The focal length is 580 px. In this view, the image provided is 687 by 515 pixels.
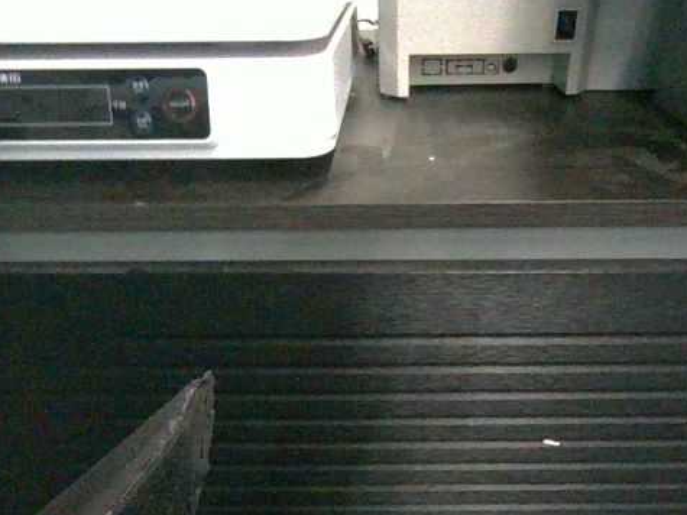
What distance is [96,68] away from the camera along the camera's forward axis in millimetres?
305

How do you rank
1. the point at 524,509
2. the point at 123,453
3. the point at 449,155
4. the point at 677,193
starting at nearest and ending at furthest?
the point at 123,453 → the point at 677,193 → the point at 449,155 → the point at 524,509

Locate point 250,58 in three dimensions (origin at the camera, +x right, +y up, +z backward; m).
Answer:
(-0.046, 0.101, -0.301)

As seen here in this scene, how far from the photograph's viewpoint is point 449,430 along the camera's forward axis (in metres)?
0.381

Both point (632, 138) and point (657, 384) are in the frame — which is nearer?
point (657, 384)

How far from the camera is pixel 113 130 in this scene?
1.026ft

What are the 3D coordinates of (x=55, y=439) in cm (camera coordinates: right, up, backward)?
(-18.6, -11.8, -39.2)

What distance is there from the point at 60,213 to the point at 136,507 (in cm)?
28.2

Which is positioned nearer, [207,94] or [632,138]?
[207,94]

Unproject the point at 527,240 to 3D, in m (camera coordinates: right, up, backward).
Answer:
(0.101, 0.009, -0.315)

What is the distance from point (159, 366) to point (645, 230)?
0.292 m

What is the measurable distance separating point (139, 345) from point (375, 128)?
21.7 centimetres

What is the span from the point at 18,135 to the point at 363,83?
30.2 cm

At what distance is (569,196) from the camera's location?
306 mm

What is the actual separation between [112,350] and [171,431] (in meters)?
0.298

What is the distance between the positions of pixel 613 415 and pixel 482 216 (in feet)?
0.568

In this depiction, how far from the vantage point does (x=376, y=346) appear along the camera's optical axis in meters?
0.349

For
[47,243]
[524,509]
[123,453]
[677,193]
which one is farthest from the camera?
[524,509]

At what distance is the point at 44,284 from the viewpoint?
0.341 meters

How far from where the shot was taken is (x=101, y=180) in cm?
34.7

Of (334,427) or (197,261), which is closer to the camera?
(197,261)

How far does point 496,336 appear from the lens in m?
0.342

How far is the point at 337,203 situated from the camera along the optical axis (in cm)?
31.2
